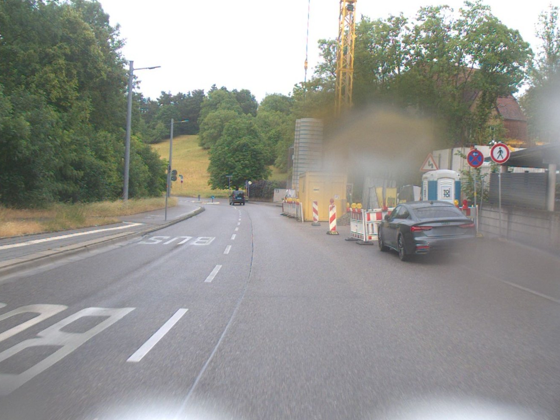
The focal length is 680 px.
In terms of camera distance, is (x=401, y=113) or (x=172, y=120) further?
(x=172, y=120)

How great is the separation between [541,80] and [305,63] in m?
25.9

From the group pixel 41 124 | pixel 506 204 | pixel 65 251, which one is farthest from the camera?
pixel 41 124

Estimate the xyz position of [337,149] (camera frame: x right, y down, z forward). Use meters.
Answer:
(4.20, -4.20, 49.96)

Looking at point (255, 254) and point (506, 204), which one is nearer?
point (255, 254)

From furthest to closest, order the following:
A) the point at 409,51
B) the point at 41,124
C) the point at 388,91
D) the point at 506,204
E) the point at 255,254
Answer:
the point at 409,51, the point at 388,91, the point at 41,124, the point at 506,204, the point at 255,254

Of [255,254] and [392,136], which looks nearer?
[255,254]

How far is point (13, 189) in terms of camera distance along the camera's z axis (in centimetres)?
2981

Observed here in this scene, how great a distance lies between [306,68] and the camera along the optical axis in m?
49.4

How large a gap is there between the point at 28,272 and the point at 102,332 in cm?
563

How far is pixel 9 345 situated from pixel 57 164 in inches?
1089

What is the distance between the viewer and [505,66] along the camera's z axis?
194 feet

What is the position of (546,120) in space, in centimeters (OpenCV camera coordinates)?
(2461, -784, 6245)

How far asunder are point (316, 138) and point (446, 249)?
108 ft

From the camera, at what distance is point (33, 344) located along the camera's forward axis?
6933 millimetres

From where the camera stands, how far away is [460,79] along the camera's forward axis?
186 feet

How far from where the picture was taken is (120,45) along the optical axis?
2233 inches

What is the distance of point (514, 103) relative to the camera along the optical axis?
68184mm

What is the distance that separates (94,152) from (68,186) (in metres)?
5.98

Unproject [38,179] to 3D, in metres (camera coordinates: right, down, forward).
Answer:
(-10.85, -1.29, 31.15)

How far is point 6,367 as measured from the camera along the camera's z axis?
5.97 metres

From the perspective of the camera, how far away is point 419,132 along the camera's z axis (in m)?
56.7

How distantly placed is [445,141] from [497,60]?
24.5 feet
